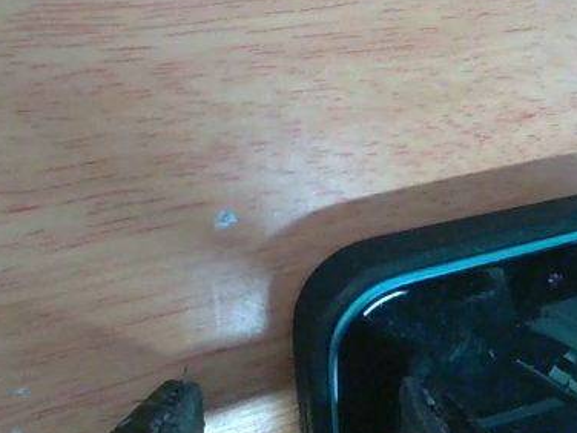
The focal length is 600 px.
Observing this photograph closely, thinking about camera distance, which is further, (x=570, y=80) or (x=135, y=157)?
(x=570, y=80)

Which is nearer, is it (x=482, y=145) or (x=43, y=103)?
(x=43, y=103)

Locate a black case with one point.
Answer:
[455,237]

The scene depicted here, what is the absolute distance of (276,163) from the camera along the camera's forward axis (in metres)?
0.091

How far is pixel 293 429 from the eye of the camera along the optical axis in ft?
0.352

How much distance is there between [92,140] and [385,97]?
0.045 metres

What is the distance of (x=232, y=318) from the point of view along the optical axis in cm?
9.6

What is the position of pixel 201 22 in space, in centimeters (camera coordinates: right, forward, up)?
(-1.2, 8.1, 2.6)

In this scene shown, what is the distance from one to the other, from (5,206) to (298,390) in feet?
0.175

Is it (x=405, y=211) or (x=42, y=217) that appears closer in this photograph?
(x=42, y=217)

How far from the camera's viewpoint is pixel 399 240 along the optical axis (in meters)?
0.100

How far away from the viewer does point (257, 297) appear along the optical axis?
97 mm

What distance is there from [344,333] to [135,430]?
3.3cm

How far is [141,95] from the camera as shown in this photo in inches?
3.18

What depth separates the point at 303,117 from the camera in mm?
90

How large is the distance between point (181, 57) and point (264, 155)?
0.019 m

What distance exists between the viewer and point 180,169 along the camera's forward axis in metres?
0.086

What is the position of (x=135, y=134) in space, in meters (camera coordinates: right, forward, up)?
(-0.021, 0.082, 0.011)
